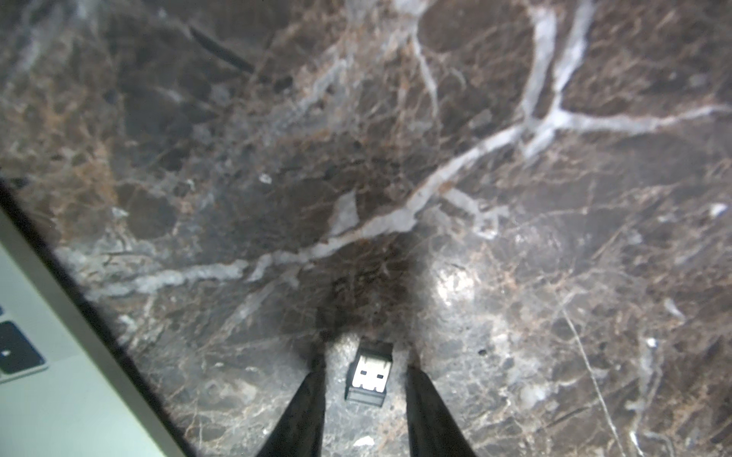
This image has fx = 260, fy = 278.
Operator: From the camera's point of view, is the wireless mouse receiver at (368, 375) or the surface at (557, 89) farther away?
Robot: wireless mouse receiver at (368, 375)
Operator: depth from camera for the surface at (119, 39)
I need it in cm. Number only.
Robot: 6.3
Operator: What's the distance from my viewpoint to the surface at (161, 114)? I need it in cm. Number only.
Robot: 6.8
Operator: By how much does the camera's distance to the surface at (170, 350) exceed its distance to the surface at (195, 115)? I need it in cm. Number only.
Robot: 2.3
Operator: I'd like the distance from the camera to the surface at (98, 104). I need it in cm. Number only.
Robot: 6.7
